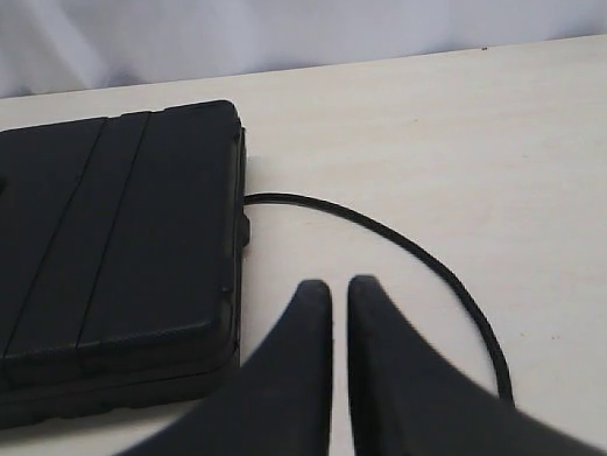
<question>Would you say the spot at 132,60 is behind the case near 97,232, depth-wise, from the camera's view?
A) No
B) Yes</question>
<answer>B</answer>
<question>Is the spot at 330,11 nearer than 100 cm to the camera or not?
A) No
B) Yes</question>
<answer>B</answer>
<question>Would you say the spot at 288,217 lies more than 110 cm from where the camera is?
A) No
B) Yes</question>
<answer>A</answer>
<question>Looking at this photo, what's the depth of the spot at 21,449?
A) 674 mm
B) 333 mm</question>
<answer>B</answer>
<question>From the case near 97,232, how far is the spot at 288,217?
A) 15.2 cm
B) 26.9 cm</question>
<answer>A</answer>
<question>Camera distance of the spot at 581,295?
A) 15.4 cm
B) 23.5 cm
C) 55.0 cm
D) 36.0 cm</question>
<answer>D</answer>
